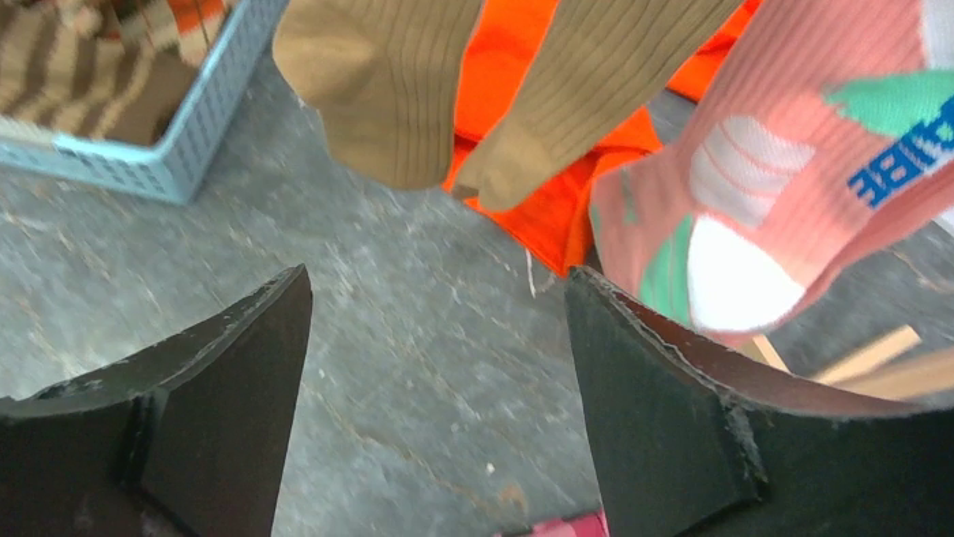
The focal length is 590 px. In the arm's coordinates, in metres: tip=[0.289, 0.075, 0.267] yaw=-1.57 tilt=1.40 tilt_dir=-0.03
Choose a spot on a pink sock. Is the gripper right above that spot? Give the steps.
Pink sock: at (849, 131)
Going straight down, the gripper lands at: (387, 434)
Gap right in the image ≈ 0.147 m
Gap up in the image ≈ 0.067 m
Image right, in the arm's axes = (cos(yaw), sin(yaw)) = (cos(-1.57), sin(-1.57)) = (0.001, -1.000)
Image up, in the arm's axes = (-sin(yaw), cos(yaw)) = (1.000, 0.001)
Move = gap right × image right + gap up × image up = 0.147 × (0.001, -1.000) + 0.067 × (1.000, 0.001) = (0.067, -0.147) m
New position = tip + move = (0.289, 0.075) + (0.067, -0.147) = (0.356, -0.072) m
Distance to move = √(0.067² + (-0.147)²) = 0.162 m
Lined up (within 0.02 m)? 0.162 ≥ 0.02, so no
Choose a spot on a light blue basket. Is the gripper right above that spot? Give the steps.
Light blue basket: at (160, 172)
Going straight down, the gripper lands at: (387, 434)
Gap right in the image ≈ -0.154 m
Gap up in the image ≈ 0.146 m
Image right, in the arm's axes = (cos(yaw), sin(yaw)) = (cos(-1.57), sin(-1.57)) = (0.001, -1.000)
Image up, in the arm's axes = (-sin(yaw), cos(yaw)) = (1.000, 0.001)
Move = gap right × image right + gap up × image up = -0.154 × (0.001, -1.000) + 0.146 × (1.000, 0.001) = (0.146, 0.154) m
New position = tip + move = (0.289, 0.075) + (0.146, 0.154) = (0.435, 0.229) m
Distance to move = √(0.146² + 0.154²) = 0.212 m
Lined up (within 0.02 m)? 0.212 ≥ 0.02, so no
